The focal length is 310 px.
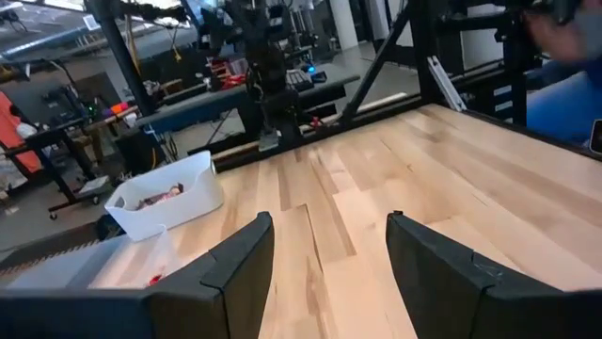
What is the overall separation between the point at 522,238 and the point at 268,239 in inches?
12.27

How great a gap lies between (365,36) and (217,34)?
461.7 cm

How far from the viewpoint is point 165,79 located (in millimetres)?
4816

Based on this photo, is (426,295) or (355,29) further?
(355,29)

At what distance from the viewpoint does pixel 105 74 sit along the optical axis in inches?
170.58

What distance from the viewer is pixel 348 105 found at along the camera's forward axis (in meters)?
0.742

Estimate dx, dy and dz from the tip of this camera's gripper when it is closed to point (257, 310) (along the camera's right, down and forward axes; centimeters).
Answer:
(-2.3, 1.9, -2.7)

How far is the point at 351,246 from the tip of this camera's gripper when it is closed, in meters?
0.273

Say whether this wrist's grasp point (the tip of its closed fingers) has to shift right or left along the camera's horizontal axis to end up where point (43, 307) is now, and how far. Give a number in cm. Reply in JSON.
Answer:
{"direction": "left", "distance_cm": 4.1}

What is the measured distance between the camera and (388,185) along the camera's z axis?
46.8 centimetres

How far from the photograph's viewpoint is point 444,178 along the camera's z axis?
0.437m

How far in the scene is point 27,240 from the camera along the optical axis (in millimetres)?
3343

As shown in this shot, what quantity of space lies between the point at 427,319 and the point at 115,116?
496.9 centimetres

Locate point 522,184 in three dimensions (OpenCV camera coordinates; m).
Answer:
(0.271, 0.014, 0.374)

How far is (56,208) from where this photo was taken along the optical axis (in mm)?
3955

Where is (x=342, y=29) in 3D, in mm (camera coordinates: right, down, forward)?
(591, -2149, 4572)

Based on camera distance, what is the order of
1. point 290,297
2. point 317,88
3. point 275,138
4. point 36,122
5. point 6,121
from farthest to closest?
point 6,121 → point 36,122 → point 317,88 → point 275,138 → point 290,297

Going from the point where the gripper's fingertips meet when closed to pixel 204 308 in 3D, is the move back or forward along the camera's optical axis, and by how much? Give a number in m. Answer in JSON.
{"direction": "back", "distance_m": 0.059}

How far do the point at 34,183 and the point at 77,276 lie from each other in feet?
20.233

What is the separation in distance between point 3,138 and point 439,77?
17.502ft

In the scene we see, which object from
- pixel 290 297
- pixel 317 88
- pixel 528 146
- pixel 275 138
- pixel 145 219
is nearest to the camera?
pixel 290 297

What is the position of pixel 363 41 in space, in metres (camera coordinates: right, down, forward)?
(0.923, -2.009, 4.676)

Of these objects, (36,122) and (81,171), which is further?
(81,171)

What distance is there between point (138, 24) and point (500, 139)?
121.1cm

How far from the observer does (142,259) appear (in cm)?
49.2

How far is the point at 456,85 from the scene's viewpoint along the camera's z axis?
767 millimetres
